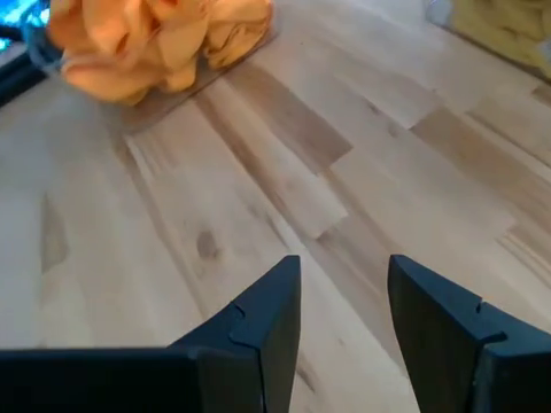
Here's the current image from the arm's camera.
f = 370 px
- camera range to pixel column 382, row 111: 33.6 cm
- lens-to-pixel column 249, row 57 distance: 45.2 cm
- farther-by pixel column 170, row 202 vs pixel column 550, row 303: 16.1 cm
- distance from camera to pixel column 192, row 372: 3.5 cm
- nearest pick (pixel column 23, row 187, pixel column 372, row 341): pixel column 372, row 341
